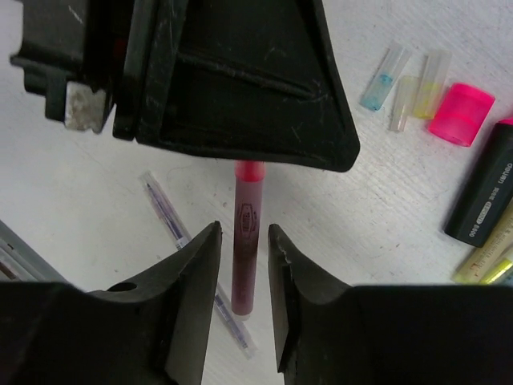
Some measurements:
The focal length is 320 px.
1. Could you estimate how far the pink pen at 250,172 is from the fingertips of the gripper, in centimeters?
3.9 centimeters
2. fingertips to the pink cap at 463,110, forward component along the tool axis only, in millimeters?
74 millimeters
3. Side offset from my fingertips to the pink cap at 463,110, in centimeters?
12.7 centimeters to the right
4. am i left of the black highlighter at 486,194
Yes
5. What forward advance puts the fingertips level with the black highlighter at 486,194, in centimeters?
3.8 centimeters
